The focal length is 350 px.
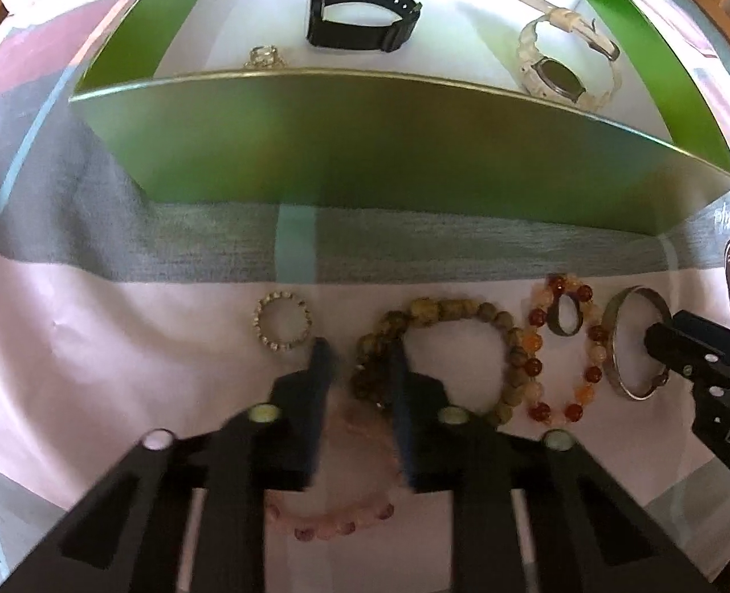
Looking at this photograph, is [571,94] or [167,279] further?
[571,94]

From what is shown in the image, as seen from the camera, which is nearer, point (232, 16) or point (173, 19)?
point (173, 19)

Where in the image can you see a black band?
[357,19]

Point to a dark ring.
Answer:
(565, 314)

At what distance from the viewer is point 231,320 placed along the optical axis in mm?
125

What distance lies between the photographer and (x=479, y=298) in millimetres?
135

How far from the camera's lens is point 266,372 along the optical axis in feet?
0.40

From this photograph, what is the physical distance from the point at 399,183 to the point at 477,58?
127 mm

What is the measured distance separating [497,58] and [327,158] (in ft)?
0.51

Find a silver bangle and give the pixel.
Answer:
(631, 343)

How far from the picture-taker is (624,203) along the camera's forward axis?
0.12m

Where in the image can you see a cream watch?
(563, 64)

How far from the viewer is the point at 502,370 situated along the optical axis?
5.11 inches

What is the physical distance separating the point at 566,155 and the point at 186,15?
0.18 metres

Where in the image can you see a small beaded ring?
(281, 323)

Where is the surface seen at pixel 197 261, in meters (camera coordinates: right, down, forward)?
(-0.066, -0.013, 0.128)

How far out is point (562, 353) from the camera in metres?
0.13

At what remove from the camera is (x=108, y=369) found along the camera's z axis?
0.372 ft

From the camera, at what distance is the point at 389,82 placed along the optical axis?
7.2 centimetres

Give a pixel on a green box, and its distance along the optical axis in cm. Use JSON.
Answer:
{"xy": [391, 149], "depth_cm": 10.0}

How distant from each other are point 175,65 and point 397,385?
0.16 meters

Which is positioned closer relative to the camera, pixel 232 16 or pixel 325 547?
pixel 325 547

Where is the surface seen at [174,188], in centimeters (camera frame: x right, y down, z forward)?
(-7.6, -4.1, 12.0)
